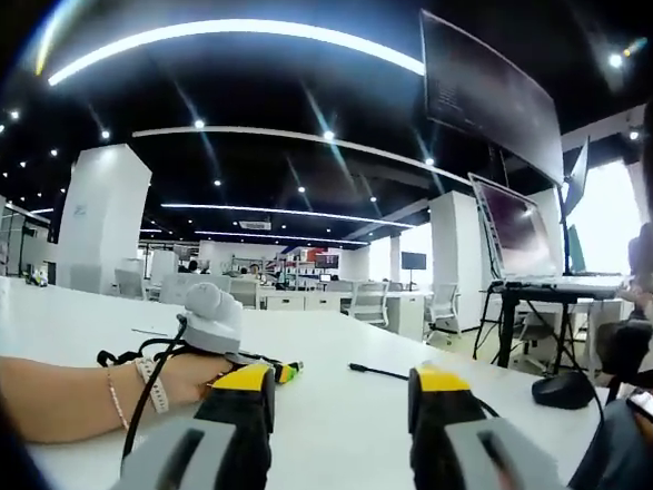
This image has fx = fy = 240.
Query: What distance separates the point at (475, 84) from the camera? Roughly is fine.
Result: 35 centimetres
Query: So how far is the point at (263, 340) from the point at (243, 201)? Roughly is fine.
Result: 504 centimetres
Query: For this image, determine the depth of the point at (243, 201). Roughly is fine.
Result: 508 centimetres
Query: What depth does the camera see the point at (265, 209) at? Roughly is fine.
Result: 523 centimetres
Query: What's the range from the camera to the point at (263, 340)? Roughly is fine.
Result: 53 centimetres
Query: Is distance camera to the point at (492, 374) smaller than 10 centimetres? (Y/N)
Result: N
